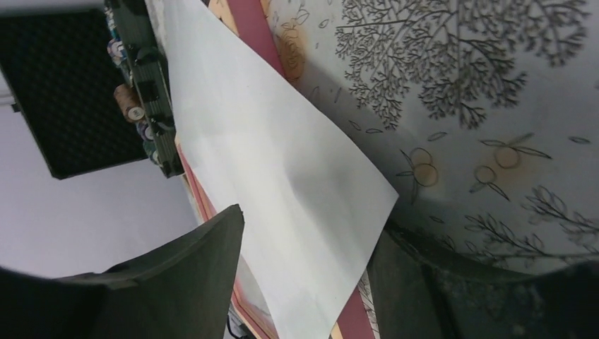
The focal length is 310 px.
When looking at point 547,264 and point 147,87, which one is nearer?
point 547,264

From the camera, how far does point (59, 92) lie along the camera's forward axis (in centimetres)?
63.8

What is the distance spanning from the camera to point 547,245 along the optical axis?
84 millimetres

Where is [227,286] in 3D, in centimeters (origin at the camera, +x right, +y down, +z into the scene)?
(-3.0, 4.5, 12.1)

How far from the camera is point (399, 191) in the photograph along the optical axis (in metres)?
0.127

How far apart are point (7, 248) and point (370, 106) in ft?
3.149

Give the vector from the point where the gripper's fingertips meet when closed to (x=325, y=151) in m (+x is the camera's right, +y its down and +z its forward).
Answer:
(0.012, -0.029, 0.000)

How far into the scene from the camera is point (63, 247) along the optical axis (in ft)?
2.487

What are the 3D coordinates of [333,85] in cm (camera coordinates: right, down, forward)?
(1.4, -4.1, 14.4)

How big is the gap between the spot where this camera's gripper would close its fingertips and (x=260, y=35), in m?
0.106

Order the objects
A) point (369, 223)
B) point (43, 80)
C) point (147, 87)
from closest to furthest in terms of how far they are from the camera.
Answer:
point (369, 223) < point (147, 87) < point (43, 80)

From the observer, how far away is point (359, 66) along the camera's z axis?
12.5 centimetres

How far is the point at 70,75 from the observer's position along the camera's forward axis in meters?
0.640

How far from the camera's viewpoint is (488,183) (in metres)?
0.093

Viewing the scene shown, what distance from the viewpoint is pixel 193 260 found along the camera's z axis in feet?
0.277

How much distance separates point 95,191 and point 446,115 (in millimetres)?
936

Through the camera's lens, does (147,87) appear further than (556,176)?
Yes

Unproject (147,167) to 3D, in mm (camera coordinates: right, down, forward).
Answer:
(-446, -17, 874)

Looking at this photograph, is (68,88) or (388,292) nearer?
(388,292)

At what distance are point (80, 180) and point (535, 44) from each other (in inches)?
38.46

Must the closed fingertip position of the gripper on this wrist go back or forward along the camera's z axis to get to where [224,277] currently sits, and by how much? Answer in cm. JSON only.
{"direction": "back", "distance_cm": 3.3}

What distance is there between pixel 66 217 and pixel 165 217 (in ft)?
0.774

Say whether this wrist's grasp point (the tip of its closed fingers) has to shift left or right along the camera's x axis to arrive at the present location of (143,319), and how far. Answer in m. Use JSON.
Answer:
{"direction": "left", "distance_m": 0.030}

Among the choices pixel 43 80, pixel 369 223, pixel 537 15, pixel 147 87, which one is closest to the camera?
pixel 537 15

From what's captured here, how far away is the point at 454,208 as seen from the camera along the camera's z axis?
106 millimetres

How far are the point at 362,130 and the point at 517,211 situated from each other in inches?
2.65

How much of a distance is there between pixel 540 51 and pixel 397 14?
0.152 feet
